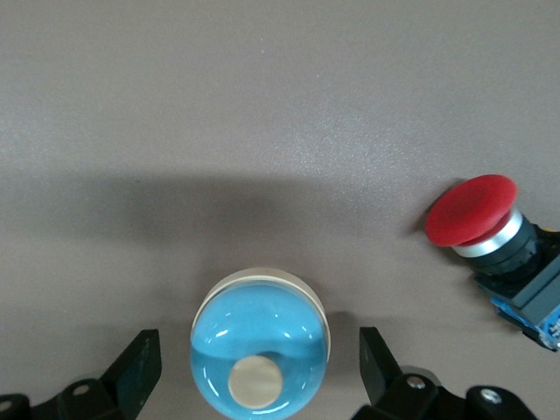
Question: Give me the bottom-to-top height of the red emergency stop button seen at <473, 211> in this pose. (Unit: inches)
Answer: 1.4in

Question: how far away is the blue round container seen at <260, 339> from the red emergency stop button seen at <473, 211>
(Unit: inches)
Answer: 3.7in

